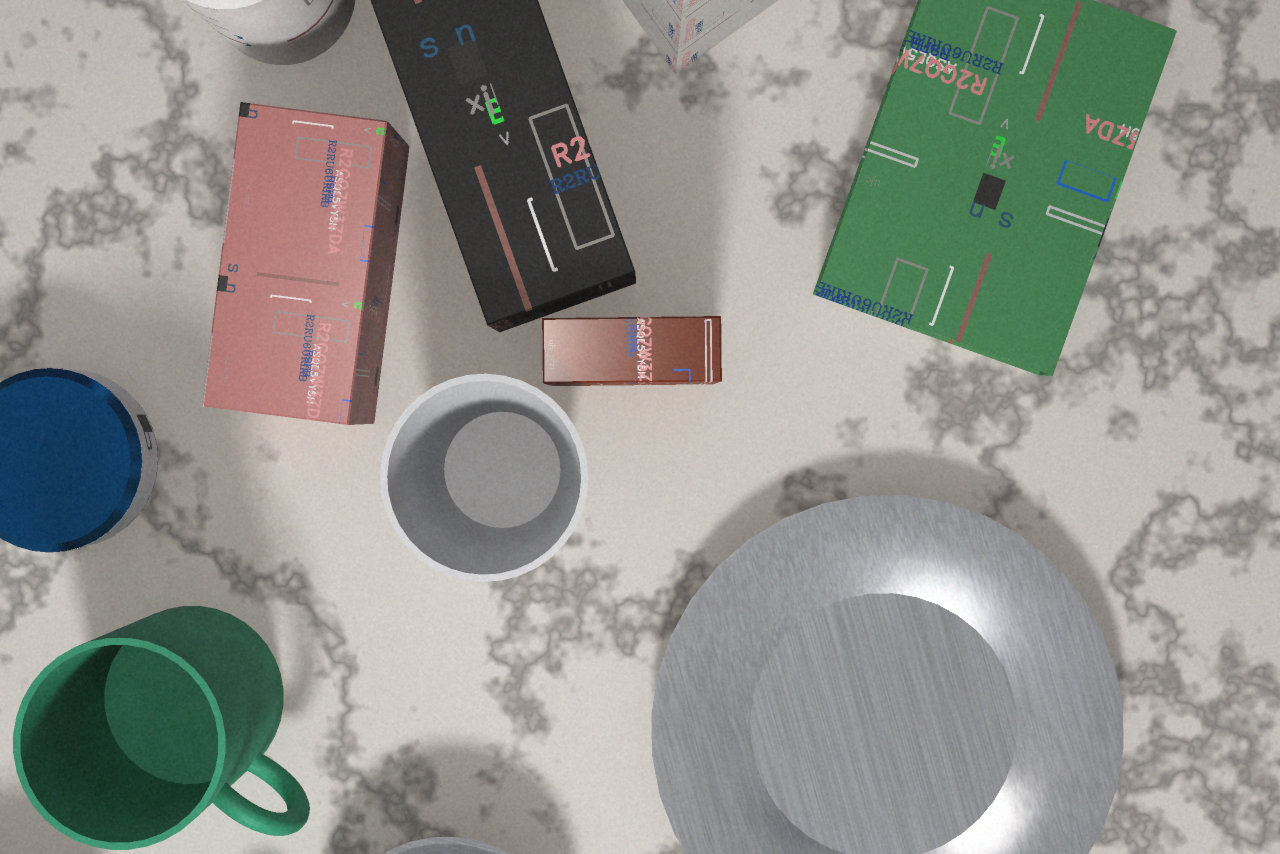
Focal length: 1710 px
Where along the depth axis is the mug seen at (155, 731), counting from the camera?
approx. 81.6 cm
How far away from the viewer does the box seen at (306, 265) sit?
approx. 74.4 cm
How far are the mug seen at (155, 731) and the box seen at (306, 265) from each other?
approx. 24.3 cm
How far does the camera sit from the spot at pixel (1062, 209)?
approx. 79.5 cm
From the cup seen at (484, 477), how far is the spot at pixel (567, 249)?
approx. 12.8 cm
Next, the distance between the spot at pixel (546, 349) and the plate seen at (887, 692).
approx. 24.0 cm
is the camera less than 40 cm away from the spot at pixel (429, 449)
nope
